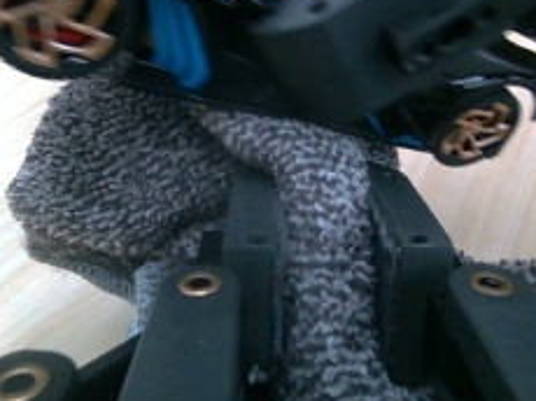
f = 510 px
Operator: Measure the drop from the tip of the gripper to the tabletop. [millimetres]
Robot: The drop is 87 mm.
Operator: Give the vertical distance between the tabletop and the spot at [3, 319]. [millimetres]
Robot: Its height is 0 mm.
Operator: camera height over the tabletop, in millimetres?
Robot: It's 172 mm up.
